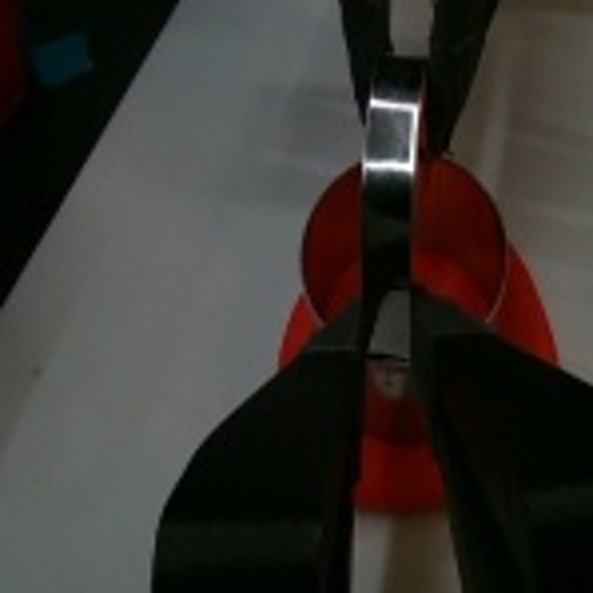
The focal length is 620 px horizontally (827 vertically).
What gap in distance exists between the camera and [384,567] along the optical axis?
162mm

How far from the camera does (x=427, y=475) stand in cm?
16.5

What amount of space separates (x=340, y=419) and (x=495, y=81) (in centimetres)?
18.0

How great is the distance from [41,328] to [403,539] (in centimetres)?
12.1

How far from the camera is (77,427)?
0.619 feet

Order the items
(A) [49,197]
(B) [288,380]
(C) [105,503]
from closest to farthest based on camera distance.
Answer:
1. (B) [288,380]
2. (C) [105,503]
3. (A) [49,197]

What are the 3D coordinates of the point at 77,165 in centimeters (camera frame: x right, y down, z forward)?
(-7.9, -3.6, 23.6)

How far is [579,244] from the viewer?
0.200 m

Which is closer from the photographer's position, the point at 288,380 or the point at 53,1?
the point at 288,380

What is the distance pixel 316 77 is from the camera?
0.810 ft

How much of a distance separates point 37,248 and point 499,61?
18.2 centimetres

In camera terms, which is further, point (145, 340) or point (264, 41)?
point (264, 41)

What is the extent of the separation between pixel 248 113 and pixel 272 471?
0.174 meters

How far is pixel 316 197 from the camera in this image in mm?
220

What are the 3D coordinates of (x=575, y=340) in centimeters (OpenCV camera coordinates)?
(8.6, 1.0, 18.5)

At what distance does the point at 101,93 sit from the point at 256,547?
0.210 metres

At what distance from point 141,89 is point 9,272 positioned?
0.073 m

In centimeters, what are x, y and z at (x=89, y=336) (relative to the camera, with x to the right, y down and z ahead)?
(-6.3, 0.9, 20.2)

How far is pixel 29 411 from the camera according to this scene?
19.2cm

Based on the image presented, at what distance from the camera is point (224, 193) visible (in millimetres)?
223

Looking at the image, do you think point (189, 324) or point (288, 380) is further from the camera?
point (189, 324)

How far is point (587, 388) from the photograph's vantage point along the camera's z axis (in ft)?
0.297

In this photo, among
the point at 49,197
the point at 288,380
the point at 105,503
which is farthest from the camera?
the point at 49,197
